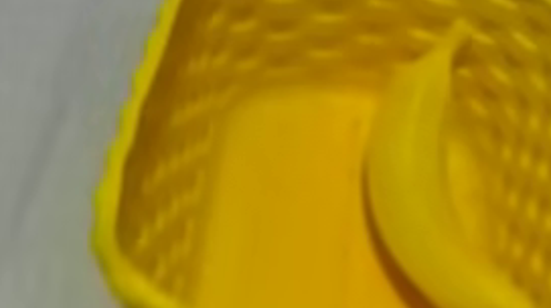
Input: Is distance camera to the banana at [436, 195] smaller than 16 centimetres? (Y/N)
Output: N.
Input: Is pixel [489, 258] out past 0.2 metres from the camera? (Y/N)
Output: Y.
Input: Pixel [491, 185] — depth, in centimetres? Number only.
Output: 36.3
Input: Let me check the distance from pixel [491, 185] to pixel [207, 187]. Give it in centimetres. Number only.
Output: 13.3
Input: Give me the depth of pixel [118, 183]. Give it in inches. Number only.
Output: 8.8
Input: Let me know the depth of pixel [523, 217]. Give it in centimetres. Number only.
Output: 33.1
